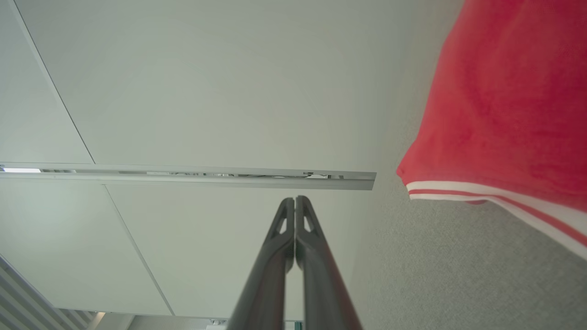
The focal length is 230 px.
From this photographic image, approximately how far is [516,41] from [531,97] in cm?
3.0

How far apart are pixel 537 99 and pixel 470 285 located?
0.541 ft

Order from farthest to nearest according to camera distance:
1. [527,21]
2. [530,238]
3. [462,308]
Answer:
[462,308] → [530,238] → [527,21]

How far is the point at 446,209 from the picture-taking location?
0.22 m

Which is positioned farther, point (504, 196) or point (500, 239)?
point (500, 239)

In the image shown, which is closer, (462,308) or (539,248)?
(539,248)

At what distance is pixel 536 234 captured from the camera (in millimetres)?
135

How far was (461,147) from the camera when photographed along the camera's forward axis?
0.468 feet

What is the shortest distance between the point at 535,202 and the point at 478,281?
117 millimetres

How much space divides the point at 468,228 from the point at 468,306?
0.218 feet

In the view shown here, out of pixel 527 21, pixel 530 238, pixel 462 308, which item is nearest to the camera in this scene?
pixel 527 21

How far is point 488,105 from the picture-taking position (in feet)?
0.40

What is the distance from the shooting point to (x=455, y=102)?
5.64 inches

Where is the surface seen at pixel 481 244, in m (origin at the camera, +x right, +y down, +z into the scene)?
(0.154, 0.065, 0.177)

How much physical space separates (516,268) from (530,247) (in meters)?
0.02

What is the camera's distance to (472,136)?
0.443 ft

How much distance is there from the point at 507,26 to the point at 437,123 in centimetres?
6.6

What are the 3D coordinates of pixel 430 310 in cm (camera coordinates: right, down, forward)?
(15.3, 16.2, 24.2)

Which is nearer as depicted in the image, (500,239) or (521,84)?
(521,84)

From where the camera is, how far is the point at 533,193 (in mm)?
103

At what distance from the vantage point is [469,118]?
0.442 feet

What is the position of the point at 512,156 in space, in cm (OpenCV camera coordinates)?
(11.5, -0.4, 11.3)

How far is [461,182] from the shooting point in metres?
0.14
